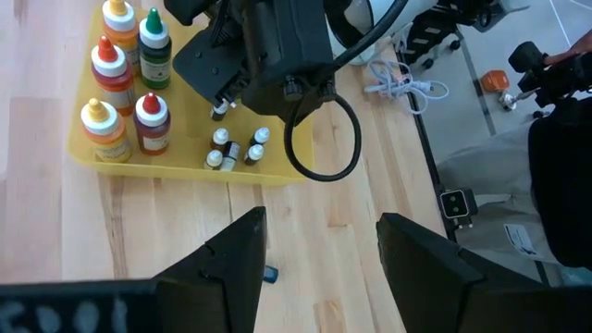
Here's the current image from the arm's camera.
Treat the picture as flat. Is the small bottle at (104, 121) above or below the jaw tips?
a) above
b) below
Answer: a) above
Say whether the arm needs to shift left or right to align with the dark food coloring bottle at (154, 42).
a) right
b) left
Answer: b) left
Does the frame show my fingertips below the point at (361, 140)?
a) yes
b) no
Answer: a) yes
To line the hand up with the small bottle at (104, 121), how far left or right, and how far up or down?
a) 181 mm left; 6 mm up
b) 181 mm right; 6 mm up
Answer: a) 181 mm left; 6 mm up
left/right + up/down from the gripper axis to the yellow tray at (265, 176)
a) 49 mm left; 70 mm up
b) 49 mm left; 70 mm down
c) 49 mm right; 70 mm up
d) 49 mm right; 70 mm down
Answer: b) 49 mm left; 70 mm down
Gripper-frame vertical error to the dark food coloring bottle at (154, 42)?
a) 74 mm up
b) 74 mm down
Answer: a) 74 mm up
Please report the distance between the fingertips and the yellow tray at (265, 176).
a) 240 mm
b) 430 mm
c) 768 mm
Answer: a) 240 mm
